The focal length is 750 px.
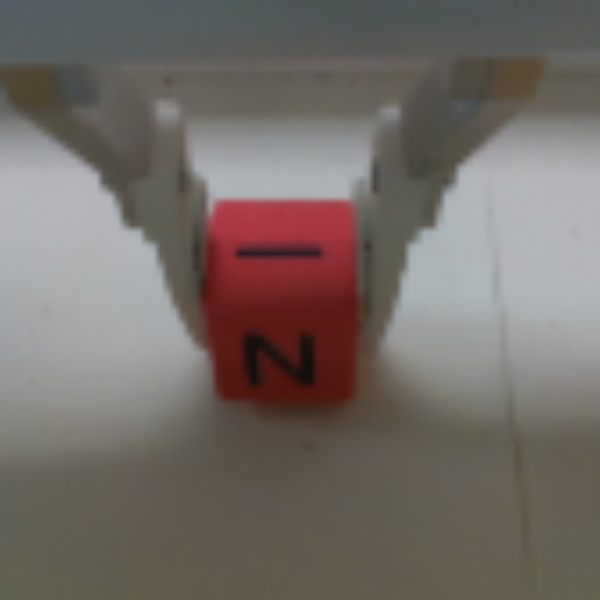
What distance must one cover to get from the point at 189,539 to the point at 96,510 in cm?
2.4

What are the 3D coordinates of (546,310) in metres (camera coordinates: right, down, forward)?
(0.065, 0.003, 0.206)

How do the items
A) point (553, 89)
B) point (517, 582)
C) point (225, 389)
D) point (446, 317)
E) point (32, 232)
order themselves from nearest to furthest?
point (517, 582)
point (225, 389)
point (446, 317)
point (32, 232)
point (553, 89)

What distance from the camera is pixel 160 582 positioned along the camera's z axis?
0.547 ft

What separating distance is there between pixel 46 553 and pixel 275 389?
0.064 m

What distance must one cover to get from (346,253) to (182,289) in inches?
1.53

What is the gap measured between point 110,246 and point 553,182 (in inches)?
5.49

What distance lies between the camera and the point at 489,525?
0.558 ft

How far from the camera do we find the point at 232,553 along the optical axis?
17.0cm

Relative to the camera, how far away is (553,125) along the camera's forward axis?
0.835 feet

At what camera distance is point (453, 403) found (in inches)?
7.47

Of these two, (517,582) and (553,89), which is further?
(553,89)

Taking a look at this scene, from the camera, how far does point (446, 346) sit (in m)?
0.201

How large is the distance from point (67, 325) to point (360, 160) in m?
0.107

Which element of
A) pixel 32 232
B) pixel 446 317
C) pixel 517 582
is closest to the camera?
pixel 517 582

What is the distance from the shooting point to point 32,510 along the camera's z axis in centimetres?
17.9

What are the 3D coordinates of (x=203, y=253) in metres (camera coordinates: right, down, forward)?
(-0.024, -0.011, 0.174)

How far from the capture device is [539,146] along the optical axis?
248 millimetres

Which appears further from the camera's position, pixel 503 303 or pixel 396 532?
pixel 503 303

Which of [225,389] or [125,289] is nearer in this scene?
[225,389]

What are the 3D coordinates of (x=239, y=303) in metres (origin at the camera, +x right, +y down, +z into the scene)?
(-0.015, 0.001, 0.170)

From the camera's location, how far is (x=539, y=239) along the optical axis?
0.223 meters

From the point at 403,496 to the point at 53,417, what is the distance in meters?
0.091
